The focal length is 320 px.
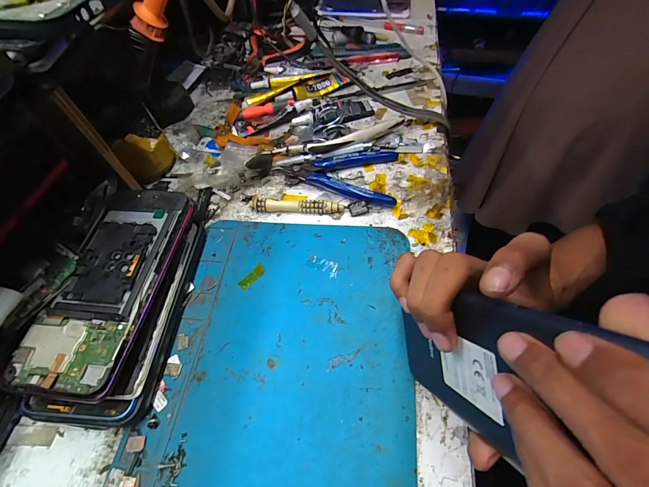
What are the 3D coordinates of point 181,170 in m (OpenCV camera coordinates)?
(-0.164, -0.084, 0.365)

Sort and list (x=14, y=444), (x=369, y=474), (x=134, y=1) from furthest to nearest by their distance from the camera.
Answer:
(x=134, y=1) > (x=14, y=444) > (x=369, y=474)

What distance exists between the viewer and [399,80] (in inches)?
16.42

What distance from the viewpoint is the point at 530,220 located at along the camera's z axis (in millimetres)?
723

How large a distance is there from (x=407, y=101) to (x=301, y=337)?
12.70 inches

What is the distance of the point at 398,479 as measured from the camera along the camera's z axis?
19.6cm

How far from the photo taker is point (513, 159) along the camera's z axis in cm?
69.8

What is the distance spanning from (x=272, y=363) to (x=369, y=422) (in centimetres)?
8.0

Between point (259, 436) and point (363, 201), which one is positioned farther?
point (363, 201)

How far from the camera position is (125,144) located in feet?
1.041

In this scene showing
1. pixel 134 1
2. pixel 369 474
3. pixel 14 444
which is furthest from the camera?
pixel 134 1

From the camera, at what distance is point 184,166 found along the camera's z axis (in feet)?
1.205

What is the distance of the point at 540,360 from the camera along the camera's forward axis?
0.104m

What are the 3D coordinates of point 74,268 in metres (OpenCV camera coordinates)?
(-0.182, 0.018, 0.232)

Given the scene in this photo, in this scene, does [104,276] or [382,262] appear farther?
[382,262]

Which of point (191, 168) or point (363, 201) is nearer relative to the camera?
point (363, 201)

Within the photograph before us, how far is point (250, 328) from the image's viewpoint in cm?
25.6

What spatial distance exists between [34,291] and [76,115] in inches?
5.48

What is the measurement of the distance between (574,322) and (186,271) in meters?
0.261

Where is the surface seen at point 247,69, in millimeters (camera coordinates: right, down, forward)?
(-114, -255, 466)

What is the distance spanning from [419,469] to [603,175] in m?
0.674

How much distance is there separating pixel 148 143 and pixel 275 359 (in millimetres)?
257

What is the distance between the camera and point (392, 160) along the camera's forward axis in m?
0.346
